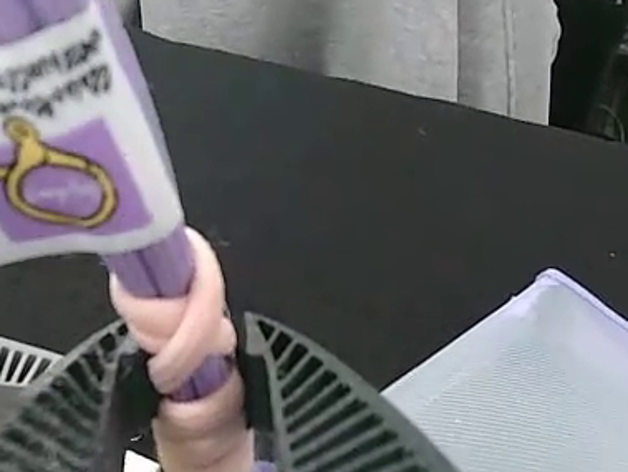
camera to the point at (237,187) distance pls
37.7 centimeters.

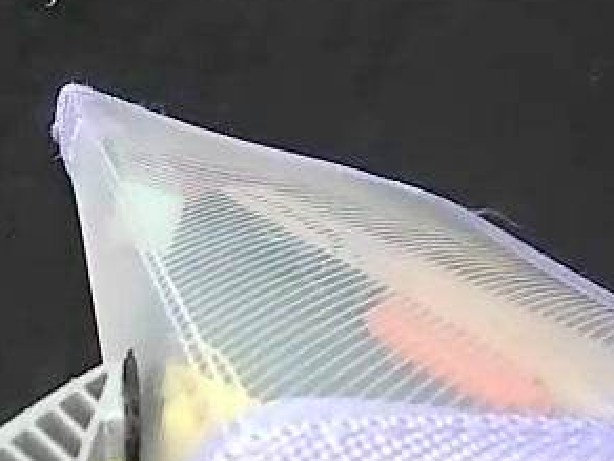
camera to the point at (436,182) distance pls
31.5 centimeters.

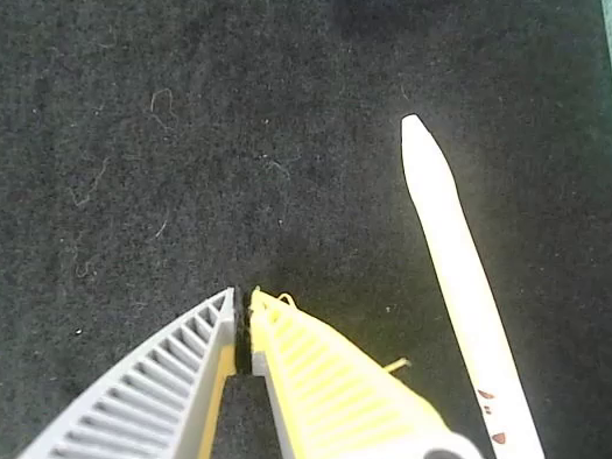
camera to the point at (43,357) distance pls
17.2 centimeters.

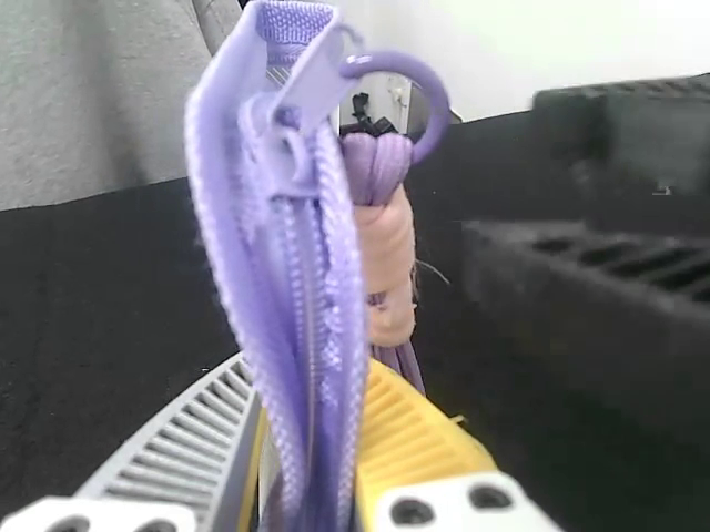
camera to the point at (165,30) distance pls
45.1 centimeters.

